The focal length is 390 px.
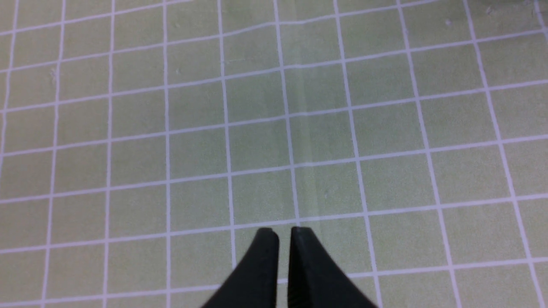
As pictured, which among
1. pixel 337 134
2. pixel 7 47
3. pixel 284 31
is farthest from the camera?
pixel 7 47

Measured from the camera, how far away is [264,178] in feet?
0.92

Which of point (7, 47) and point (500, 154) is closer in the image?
point (500, 154)

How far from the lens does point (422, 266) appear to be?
0.25 meters

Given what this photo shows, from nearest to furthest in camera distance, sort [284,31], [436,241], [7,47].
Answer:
[436,241] < [284,31] < [7,47]

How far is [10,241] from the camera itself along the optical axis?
0.30m

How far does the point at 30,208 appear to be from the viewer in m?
0.30

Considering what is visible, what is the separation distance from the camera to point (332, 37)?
0.30 m

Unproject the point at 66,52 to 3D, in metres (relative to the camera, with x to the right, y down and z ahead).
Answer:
(-0.180, -0.091, 0.333)

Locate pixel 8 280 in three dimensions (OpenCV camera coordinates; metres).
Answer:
(-0.200, 0.091, 0.289)

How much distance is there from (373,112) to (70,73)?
250mm

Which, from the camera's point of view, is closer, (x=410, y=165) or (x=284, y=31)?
(x=410, y=165)

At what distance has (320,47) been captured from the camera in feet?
0.98

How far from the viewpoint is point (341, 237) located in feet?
0.85

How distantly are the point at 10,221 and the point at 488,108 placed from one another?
0.36 meters

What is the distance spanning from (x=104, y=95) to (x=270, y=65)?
13.8cm

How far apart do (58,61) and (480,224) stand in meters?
0.35

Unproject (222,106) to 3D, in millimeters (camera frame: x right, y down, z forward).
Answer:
(-41, -41, 299)

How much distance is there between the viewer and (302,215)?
0.27 meters

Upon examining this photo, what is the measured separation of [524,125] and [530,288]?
0.11 m

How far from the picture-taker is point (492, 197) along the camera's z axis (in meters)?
0.25

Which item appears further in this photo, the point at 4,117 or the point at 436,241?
the point at 4,117

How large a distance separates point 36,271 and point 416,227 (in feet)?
0.90
